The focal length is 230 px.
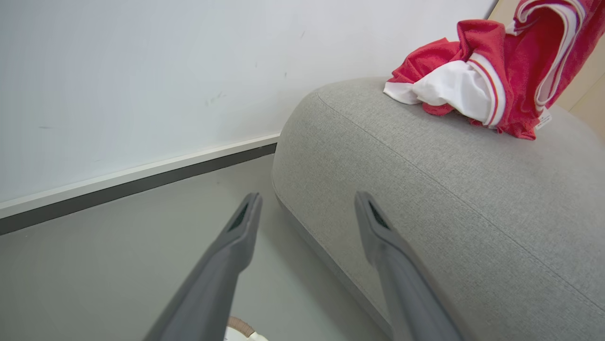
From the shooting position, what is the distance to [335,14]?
0.59m

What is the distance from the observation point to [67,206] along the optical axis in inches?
17.68

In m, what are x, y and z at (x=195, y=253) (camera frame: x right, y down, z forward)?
(-0.220, 0.151, 0.471)

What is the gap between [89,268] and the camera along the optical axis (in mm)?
399

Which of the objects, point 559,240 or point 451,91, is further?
point 451,91

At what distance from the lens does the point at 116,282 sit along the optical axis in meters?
0.40

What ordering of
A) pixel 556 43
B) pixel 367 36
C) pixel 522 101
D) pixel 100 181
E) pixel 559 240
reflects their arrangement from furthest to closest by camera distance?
pixel 367 36, pixel 100 181, pixel 522 101, pixel 556 43, pixel 559 240

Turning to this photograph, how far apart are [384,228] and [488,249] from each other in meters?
0.24

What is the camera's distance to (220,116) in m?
0.57

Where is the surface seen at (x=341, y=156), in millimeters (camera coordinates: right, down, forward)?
(57, -36, 343)

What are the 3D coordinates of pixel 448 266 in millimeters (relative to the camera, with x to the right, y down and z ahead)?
(168, 99, 263)

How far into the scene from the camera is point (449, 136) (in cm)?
31.7

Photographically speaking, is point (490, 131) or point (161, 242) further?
point (161, 242)

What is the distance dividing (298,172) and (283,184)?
57mm

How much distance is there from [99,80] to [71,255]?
1.043 ft

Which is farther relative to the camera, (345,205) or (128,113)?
(128,113)

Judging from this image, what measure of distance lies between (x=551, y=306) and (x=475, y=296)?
6.5 centimetres

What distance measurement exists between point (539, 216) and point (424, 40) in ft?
3.21

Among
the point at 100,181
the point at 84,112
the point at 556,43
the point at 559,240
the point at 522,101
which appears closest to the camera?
the point at 559,240

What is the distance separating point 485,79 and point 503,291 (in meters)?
0.27

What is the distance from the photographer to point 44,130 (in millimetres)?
359

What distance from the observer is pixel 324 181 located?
37.0cm

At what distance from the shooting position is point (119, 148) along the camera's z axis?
459mm
